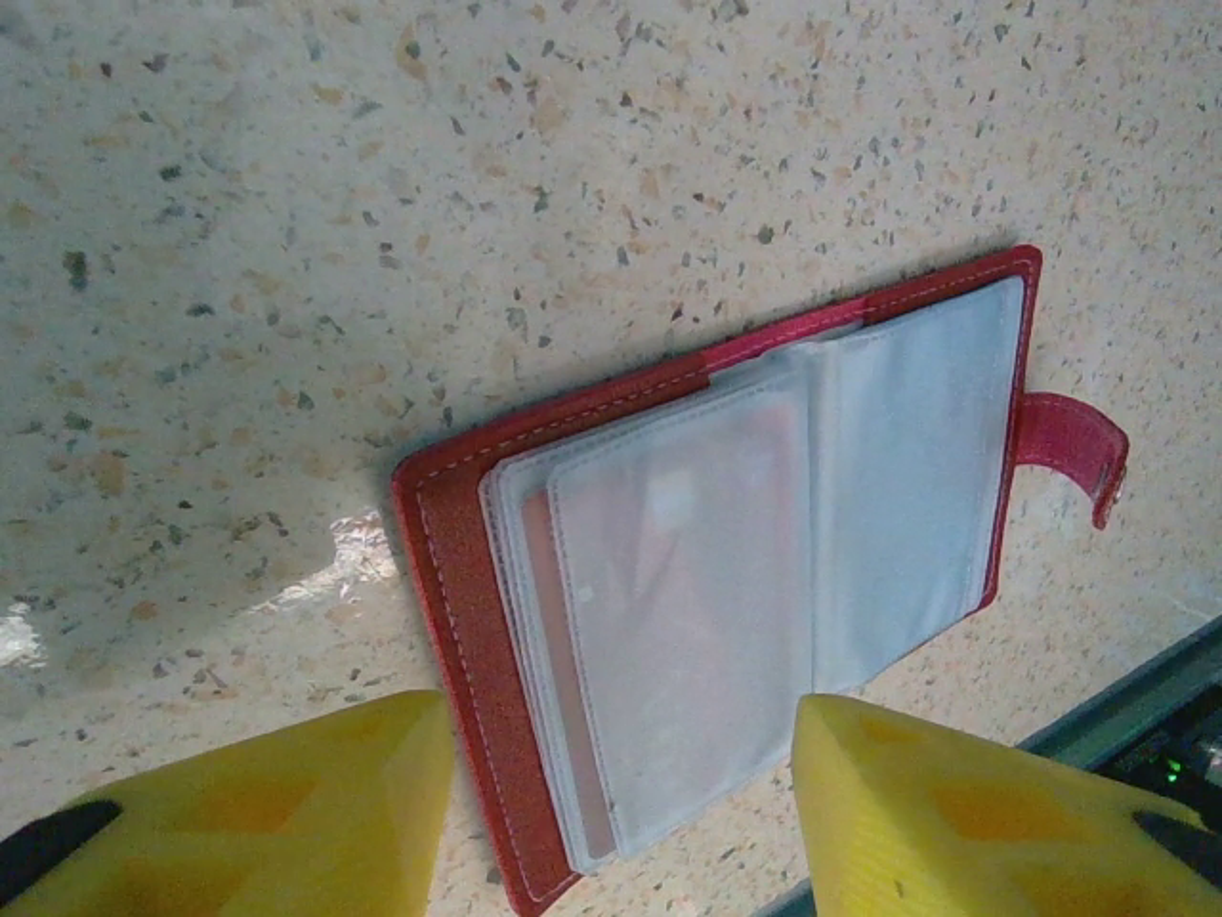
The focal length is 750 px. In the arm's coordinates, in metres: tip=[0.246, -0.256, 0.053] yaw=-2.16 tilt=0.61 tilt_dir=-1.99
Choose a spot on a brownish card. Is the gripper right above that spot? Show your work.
Brownish card: pixel (552, 637)
Where the gripper would land: (501, 606)
Offset right in the image ≈ 0.009 m
Offset up in the image ≈ -0.007 m
Image right, in the arm's axes = (cos(yaw), sin(yaw)) = (cos(-2.16), sin(-2.16)) = (-0.556, -0.831)
Image up, in the arm's axes = (-sin(yaw), cos(yaw)) = (0.831, -0.556)
Move = offset right · image right + offset up · image up = 0.009 · (-0.556, -0.831) + (-0.007) · (0.831, -0.556) = (-0.011, -0.004) m
Goal = tip + move = (0.246, -0.256) + (-0.011, -0.004) = (0.235, -0.260) m
Length of the move = √((-0.011)² + (-0.004)²) = 0.012 m
Lined up (within 0.02 m)? 0.012 < 0.02, so yes
